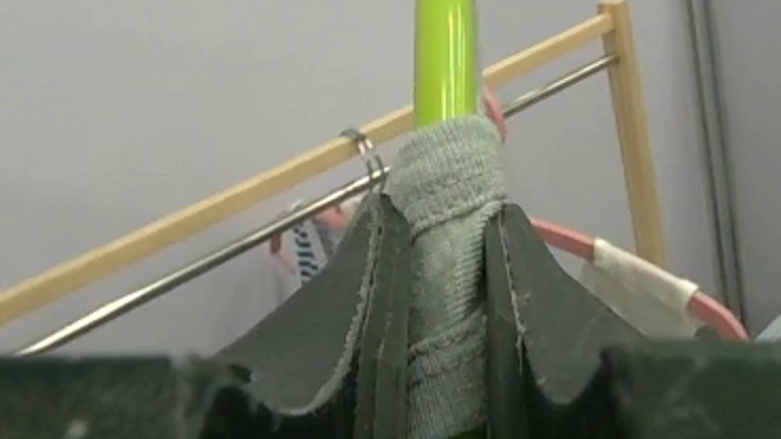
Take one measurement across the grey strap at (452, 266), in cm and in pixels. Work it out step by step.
Real span ≈ 4.8 cm
Opposite edges: (441, 124), (466, 431)
Span in the image = √((466 - 441)² + (431 - 124)²) = 308 px
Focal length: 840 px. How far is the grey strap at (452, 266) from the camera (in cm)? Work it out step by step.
Distance = focal length · real span / span in the image = 840 · 4.8 / 308 = 13.1 cm
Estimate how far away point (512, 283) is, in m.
0.100
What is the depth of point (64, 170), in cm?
67.7
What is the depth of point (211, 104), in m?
0.737
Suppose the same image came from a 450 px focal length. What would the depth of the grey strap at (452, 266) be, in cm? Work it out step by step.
Distance = focal length · real span / span in the image = 450 · 4.8 / 308 = 7.0 cm
